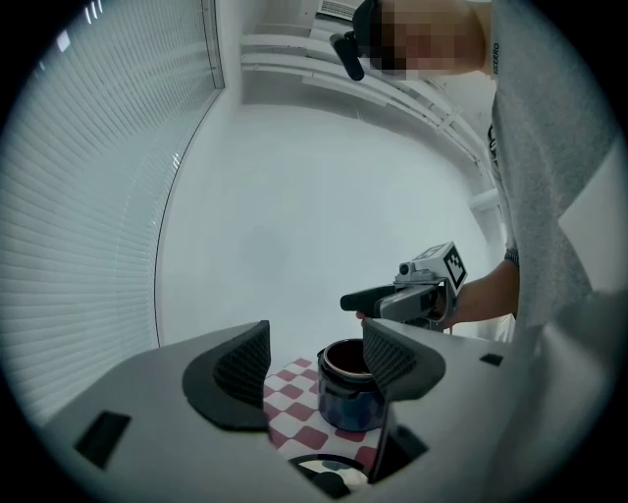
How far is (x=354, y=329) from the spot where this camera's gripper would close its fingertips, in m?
0.83

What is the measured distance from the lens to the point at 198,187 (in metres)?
0.61

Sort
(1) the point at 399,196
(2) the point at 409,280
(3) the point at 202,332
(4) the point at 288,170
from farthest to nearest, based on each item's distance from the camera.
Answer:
(1) the point at 399,196, (4) the point at 288,170, (3) the point at 202,332, (2) the point at 409,280

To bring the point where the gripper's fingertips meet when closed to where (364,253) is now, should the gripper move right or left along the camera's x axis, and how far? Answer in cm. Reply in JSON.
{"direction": "right", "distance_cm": 29.4}

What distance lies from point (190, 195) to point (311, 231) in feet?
2.13

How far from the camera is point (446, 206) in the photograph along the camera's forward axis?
119.8 cm

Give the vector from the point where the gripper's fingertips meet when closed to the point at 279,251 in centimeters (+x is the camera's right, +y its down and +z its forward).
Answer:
(-19.9, -3.7, 66.2)

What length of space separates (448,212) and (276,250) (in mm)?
1676

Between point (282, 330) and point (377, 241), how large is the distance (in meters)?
0.78

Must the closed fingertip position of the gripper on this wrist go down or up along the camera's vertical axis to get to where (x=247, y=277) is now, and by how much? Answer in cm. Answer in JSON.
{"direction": "down", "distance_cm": 9.4}

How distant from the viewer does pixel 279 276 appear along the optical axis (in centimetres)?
75.3

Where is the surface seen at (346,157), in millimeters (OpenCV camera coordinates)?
(234, -673, 979)

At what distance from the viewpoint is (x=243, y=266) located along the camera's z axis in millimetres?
720

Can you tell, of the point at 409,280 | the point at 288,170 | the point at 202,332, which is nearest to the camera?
the point at 409,280

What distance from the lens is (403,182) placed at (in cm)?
107.6

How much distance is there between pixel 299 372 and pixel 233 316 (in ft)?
1.41

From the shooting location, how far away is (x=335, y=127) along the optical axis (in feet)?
3.34

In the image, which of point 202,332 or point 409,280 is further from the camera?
point 202,332

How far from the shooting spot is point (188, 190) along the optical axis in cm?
53.5

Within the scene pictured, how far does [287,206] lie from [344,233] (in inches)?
14.69

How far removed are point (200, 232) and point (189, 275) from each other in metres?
0.24

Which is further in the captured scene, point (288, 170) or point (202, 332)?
point (288, 170)

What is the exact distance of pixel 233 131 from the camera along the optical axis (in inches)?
31.93

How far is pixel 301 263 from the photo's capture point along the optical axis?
78.8cm

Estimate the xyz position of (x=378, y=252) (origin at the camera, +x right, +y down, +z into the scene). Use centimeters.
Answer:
(40.3, 2.6, 90.2)

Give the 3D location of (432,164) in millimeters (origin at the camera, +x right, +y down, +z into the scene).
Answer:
(1313, -947, 1269)
